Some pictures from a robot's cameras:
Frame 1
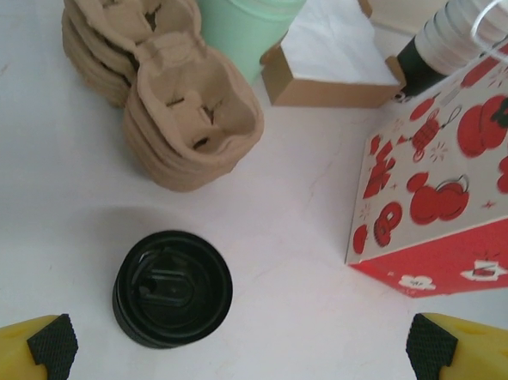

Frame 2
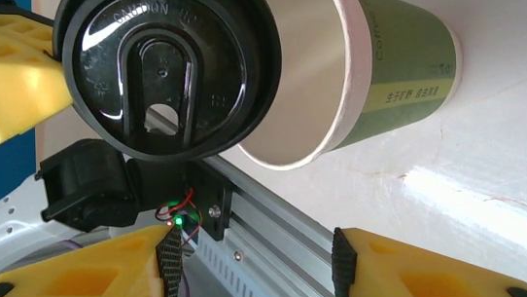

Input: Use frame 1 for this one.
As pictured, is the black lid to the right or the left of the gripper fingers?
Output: left
